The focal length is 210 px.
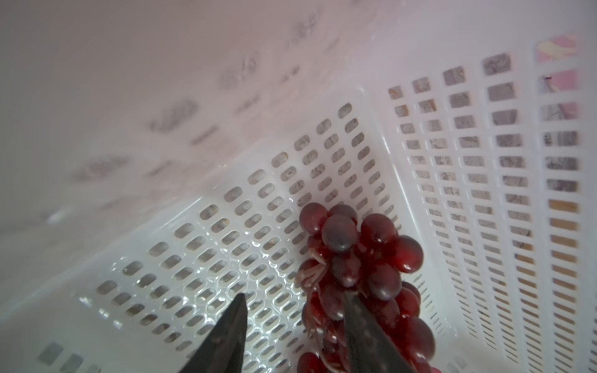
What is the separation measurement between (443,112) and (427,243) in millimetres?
108

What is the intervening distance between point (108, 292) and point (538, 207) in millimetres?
218

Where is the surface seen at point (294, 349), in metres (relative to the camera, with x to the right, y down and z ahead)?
(-0.001, 0.120, 0.160)

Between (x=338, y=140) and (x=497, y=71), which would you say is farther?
(x=338, y=140)

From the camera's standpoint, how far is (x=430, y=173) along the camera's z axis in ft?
0.42

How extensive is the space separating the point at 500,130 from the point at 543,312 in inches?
4.84

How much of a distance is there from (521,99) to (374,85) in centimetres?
6.1

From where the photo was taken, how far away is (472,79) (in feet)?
0.28

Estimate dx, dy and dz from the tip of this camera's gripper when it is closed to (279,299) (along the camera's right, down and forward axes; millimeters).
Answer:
(-12, 25, 50)

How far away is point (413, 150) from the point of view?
0.420 ft

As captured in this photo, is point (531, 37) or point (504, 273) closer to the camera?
point (531, 37)

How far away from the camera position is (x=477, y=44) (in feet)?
0.25

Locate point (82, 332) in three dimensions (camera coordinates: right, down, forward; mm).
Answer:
(-116, 76, 114)

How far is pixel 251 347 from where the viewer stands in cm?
14.9

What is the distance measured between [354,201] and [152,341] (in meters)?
0.15

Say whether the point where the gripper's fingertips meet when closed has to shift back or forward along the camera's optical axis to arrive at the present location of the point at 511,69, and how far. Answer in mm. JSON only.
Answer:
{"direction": "back", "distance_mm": 20}

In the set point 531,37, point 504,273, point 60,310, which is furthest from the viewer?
point 504,273

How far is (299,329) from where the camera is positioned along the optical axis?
0.16 meters

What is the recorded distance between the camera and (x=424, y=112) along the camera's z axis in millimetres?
109

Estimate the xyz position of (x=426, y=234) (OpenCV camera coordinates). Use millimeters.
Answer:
(102, 37, 164)

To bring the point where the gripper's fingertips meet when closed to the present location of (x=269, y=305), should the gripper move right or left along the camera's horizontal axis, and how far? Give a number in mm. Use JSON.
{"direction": "left", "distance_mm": 18}

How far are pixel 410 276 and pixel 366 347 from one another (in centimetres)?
13.9

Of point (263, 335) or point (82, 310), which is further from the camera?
point (263, 335)

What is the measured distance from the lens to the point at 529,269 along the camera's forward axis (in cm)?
11.9

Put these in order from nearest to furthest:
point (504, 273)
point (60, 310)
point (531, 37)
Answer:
point (531, 37) → point (60, 310) → point (504, 273)

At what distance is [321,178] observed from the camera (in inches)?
5.18

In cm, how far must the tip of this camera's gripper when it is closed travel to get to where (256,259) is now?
4.5
